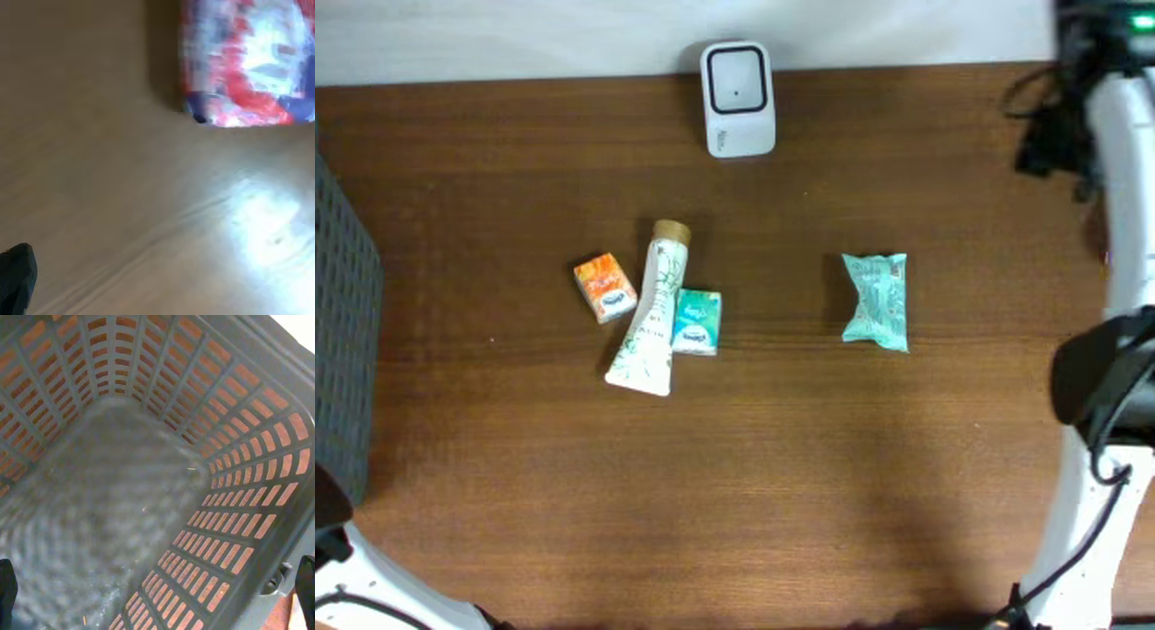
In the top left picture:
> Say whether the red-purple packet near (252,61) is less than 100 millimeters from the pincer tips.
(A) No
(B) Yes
(A)
